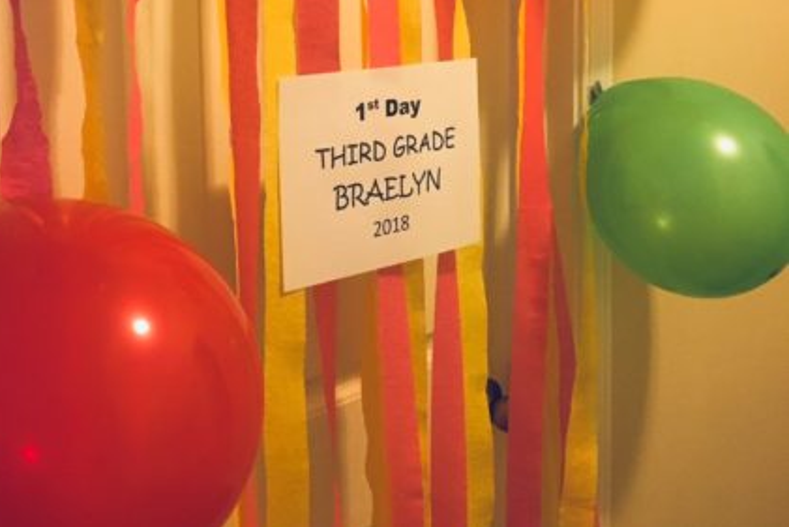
Please check if the white paper sign's width goes beyond 0.12 m.
yes
